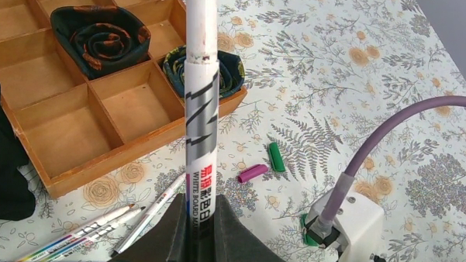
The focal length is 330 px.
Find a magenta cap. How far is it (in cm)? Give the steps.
Location: (257, 170)
Opposite edges: (238, 179), (266, 166)
Apparent span = √((266 - 238)² + (179 - 166)²) = 31 px
True span ≈ 4.2 cm
Depth = focal length · true span / apparent span = 330 · 4.2 / 31 = 44.7 cm
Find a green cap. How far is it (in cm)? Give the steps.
Location: (274, 154)
Opposite edges: (271, 143), (279, 171)
Apparent span = √((279 - 271)² + (171 - 143)²) = 29 px
True span ≈ 4.0 cm
Depth = focal length · true span / apparent span = 330 · 4.0 / 29 = 45.5 cm
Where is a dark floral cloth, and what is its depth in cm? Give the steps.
Location: (103, 36)
Opposite edges: (64, 47), (140, 22)
Apparent span = √((140 - 64)² + (47 - 22)²) = 80 px
True span ≈ 9.3 cm
Depth = focal length · true span / apparent span = 330 · 9.3 / 80 = 38.4 cm
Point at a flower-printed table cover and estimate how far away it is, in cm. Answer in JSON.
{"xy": [325, 28], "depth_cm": 59.7}
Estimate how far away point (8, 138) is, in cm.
32.4
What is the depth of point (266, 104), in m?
0.493
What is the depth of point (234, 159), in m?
0.443
